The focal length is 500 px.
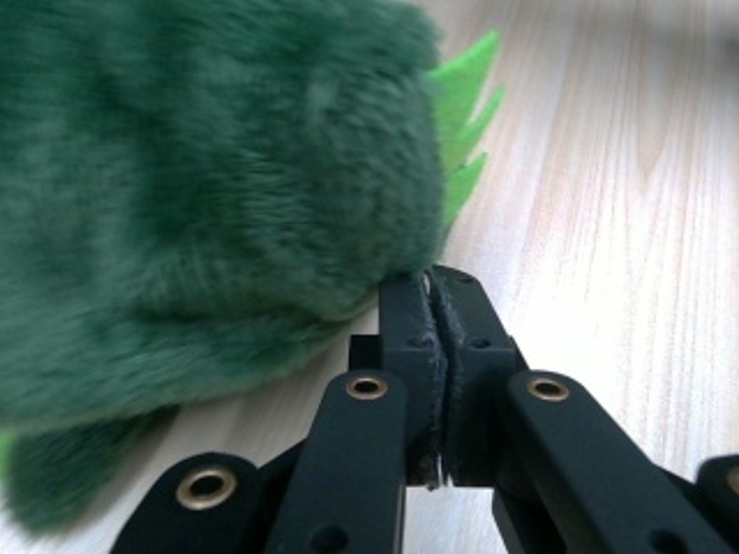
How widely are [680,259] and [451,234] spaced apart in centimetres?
8.2

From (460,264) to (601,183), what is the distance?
0.069m

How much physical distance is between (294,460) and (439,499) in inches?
2.77

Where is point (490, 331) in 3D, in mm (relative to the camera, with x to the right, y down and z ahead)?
(19, 9, 79)

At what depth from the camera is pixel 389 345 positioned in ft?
0.250

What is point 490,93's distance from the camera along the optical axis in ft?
0.643

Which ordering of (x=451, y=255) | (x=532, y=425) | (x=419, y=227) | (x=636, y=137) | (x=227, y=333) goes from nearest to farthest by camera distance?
(x=532, y=425)
(x=419, y=227)
(x=227, y=333)
(x=451, y=255)
(x=636, y=137)

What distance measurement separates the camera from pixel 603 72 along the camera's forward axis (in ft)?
0.701

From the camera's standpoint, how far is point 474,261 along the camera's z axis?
0.518 ft

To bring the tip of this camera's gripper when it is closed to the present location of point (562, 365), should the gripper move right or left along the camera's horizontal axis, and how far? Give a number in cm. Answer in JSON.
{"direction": "right", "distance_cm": 4.4}

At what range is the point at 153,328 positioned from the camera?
102 mm

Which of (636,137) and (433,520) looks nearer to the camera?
(433,520)

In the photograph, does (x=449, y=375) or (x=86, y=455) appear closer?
(x=449, y=375)

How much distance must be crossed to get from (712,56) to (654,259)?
5.25 inches

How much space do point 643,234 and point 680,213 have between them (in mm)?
21

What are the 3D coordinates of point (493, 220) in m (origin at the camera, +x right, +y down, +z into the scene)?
(0.041, -0.019, 0.167)

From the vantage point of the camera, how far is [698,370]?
15.0cm

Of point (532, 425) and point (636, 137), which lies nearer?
point (532, 425)

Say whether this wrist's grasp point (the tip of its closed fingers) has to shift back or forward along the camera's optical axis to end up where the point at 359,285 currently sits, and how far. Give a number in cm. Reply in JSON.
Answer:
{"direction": "back", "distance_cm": 2.2}

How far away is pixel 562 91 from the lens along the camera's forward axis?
0.204 metres

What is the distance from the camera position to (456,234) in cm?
16.2

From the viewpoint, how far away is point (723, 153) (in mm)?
200

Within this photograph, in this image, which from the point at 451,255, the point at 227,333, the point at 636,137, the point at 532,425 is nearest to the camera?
the point at 532,425

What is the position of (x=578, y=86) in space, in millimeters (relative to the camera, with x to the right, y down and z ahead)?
(88, -80, 207)

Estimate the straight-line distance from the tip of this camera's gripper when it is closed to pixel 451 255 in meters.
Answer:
0.050

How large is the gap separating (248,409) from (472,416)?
2.73 inches

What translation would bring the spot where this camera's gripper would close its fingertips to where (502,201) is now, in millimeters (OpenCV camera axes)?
(33, -32, 59)
